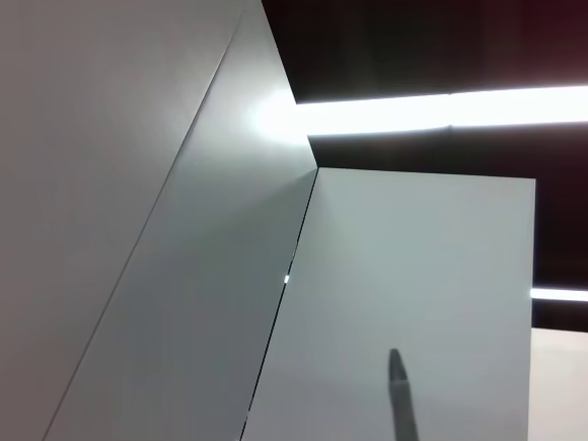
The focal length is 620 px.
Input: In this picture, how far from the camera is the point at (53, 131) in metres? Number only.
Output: 0.55
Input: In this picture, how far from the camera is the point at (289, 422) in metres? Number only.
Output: 0.94
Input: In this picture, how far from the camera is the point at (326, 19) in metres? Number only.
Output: 3.41
